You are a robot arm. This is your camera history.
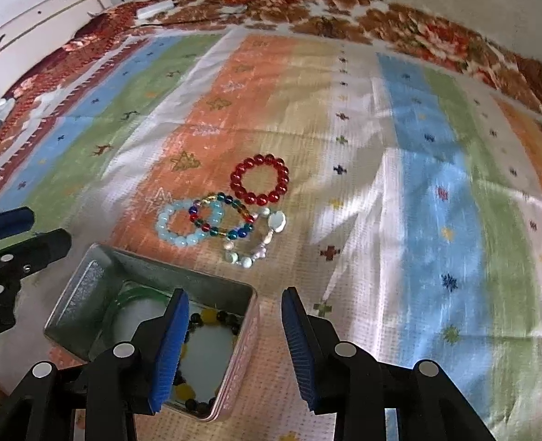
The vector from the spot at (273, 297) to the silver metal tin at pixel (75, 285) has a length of seventeen centimetres.
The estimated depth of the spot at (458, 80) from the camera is fifty-four centimetres.
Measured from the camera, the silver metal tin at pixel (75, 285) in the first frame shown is eighteen centimetres away.
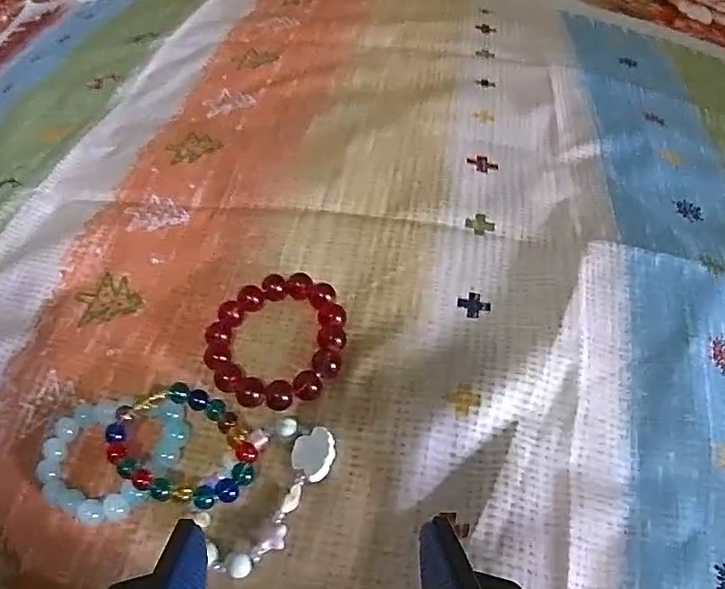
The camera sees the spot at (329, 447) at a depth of twenty-two centimetres.
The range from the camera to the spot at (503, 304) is twenty-seven centimetres.
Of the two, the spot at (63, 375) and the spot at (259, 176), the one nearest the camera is the spot at (63, 375).
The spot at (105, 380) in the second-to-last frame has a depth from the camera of six centimetres.
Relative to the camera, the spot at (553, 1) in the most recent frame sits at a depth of fifty-six centimetres.
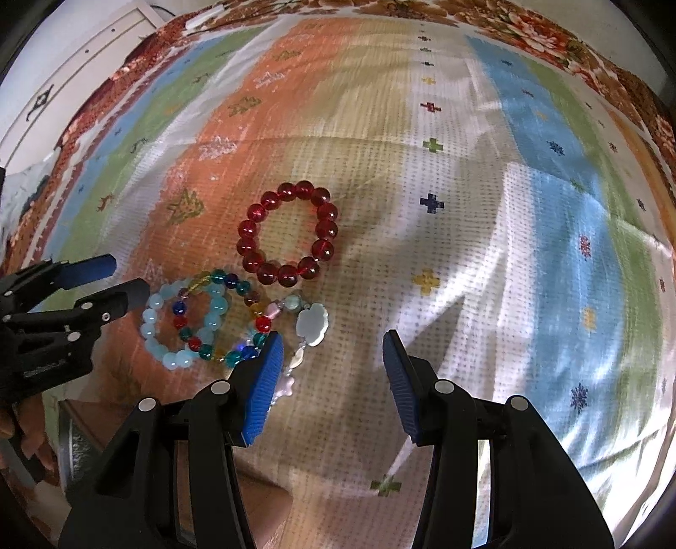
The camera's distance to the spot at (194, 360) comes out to fourteen centimetres.
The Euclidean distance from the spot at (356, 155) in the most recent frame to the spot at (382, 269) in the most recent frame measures nine centimetres.
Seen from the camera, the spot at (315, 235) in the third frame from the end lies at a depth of twenty-eight centimetres.
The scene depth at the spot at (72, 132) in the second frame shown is forty centimetres.
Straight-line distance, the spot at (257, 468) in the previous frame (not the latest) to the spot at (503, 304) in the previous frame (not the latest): fourteen centimetres.
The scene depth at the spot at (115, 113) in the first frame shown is forty-one centimetres.
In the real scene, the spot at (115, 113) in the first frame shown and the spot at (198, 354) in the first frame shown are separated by forty-two centimetres, point to point.
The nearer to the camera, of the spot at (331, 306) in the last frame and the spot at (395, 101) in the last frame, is the spot at (331, 306) in the last frame.
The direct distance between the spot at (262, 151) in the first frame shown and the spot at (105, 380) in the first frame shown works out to thirty-three centimetres.
